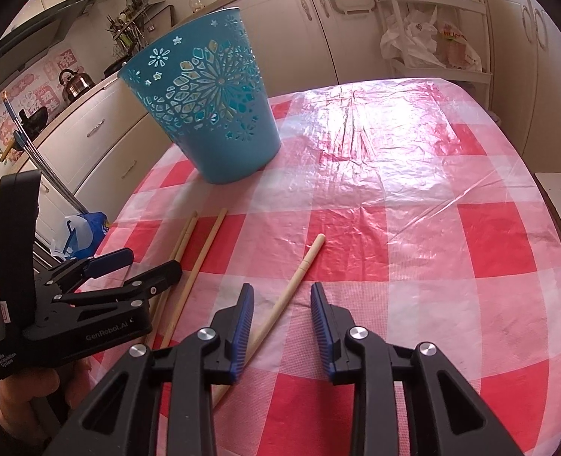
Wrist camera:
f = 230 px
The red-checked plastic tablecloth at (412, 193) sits 14.6 cm from the camera.
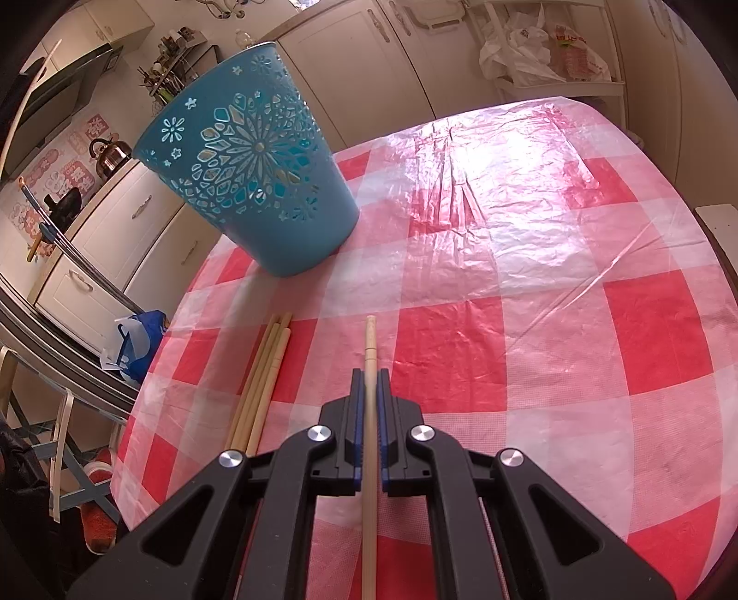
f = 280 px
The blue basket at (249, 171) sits 14.3 cm from the camera.
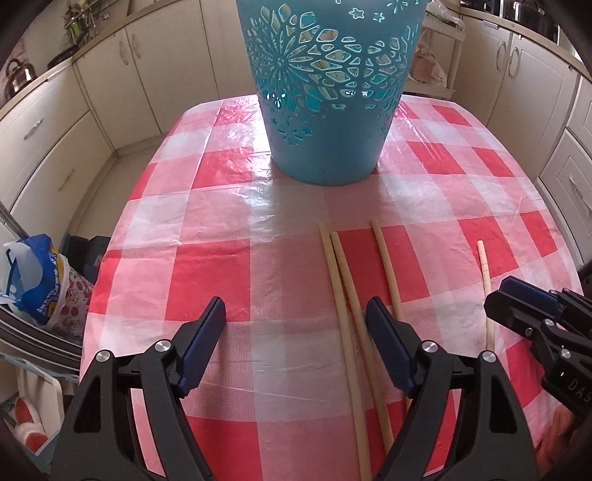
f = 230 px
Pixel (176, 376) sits 6.1 cm from the camera.
